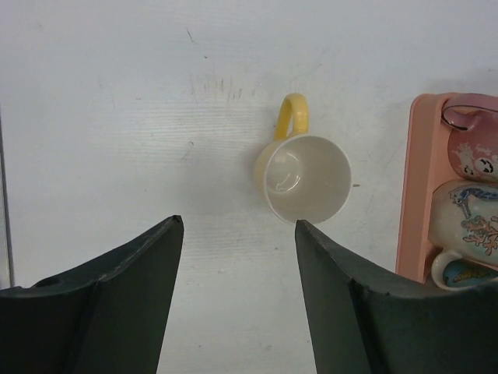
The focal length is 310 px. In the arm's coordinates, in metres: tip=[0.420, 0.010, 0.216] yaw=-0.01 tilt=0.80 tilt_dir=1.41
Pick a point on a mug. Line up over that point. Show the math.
Mug: at (301, 171)
Going straight down, the gripper lands at: (217, 188)
Error right in the picture ~ 0.099 m
Error up in the picture ~ 0.020 m
Picture right, in the arm's axes = (cos(yaw), sin(yaw)) = (cos(-0.01), sin(-0.01)) = (1.000, -0.010)
Picture up, in the arm's axes = (-sin(yaw), cos(yaw)) = (0.010, 1.000)
Move = error right * picture right + error up * picture up = 0.099 * (1.000, -0.010) + 0.020 * (0.010, 1.000) = (0.099, 0.019) m
New position = tip + move = (0.420, 0.010) + (0.099, 0.019) = (0.519, 0.029) m
Distance to move = sqrt(0.099**2 + 0.019**2) = 0.101 m
Already lined up (within 0.02 m)? 0.101 >= 0.02, so no
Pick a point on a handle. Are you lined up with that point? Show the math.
Handle: at (459, 111)
Going straight down, the gripper lands at: (217, 188)
Error right in the picture ~ 0.275 m
Error up in the picture ~ 0.091 m
Picture right, in the arm's axes = (cos(yaw), sin(yaw)) = (cos(-0.01), sin(-0.01)) = (1.000, -0.010)
Picture up, in the arm's axes = (-sin(yaw), cos(yaw)) = (0.010, 1.000)
Move = error right * picture right + error up * picture up = 0.275 * (1.000, -0.010) + 0.091 * (0.010, 1.000) = (0.276, 0.088) m
New position = tip + move = (0.420, 0.010) + (0.276, 0.088) = (0.696, 0.098) m
Distance to move = sqrt(0.276**2 + 0.088**2) = 0.290 m
Lined up (within 0.02 m)? 0.290 >= 0.02, so no
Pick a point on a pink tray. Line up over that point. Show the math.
Pink tray: at (428, 169)
Going straight down, the gripper lands at: (217, 188)
Error right in the picture ~ 0.240 m
Error up in the picture ~ 0.023 m
Picture right, in the arm's axes = (cos(yaw), sin(yaw)) = (cos(-0.01), sin(-0.01)) = (1.000, -0.010)
Picture up, in the arm's axes = (-sin(yaw), cos(yaw)) = (0.010, 1.000)
Move = error right * picture right + error up * picture up = 0.240 * (1.000, -0.010) + 0.023 * (0.010, 1.000) = (0.240, 0.021) m
New position = tip + move = (0.420, 0.010) + (0.240, 0.021) = (0.660, 0.031) m
Distance to move = sqrt(0.240**2 + 0.021**2) = 0.241 m
Already lined up (within 0.02 m)? 0.241 >= 0.02, so no
